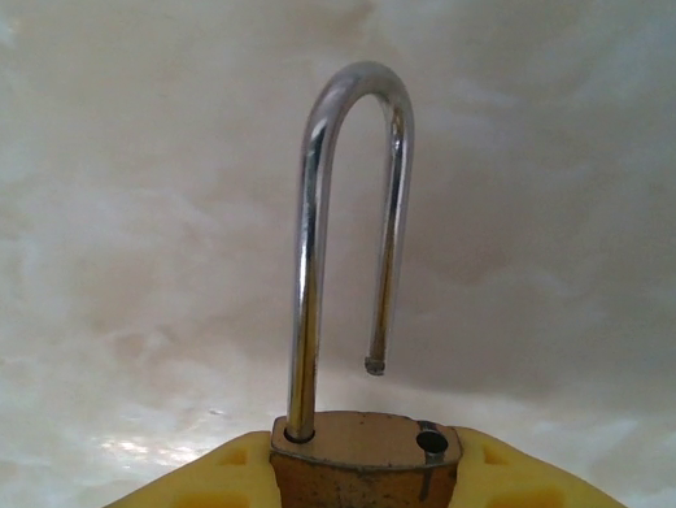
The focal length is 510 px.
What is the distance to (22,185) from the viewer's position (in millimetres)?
126

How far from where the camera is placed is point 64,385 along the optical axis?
0.431 ft

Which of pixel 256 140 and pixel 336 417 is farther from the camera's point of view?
pixel 256 140

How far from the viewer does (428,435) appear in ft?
0.274

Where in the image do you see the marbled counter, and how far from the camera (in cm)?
[107, 148], 12.1 cm

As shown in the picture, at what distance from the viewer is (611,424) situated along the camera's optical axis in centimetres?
11.1

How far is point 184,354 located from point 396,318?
2.08 inches

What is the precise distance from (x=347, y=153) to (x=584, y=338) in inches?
2.55

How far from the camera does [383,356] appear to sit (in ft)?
0.383

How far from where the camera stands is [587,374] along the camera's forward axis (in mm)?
110

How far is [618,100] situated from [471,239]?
0.129 ft

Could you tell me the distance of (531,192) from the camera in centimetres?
10.8

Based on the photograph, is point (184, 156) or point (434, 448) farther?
point (184, 156)

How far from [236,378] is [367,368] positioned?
0.032 meters

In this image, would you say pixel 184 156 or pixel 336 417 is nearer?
pixel 336 417

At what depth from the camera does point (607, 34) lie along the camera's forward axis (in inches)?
4.01

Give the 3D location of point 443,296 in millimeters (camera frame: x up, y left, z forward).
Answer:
(-10, -23, 113)

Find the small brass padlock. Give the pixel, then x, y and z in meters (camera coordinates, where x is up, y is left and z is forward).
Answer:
(360, 499), at (-0.033, -0.003, 0.067)

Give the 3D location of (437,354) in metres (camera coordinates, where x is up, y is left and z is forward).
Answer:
(-0.023, -0.022, 0.115)
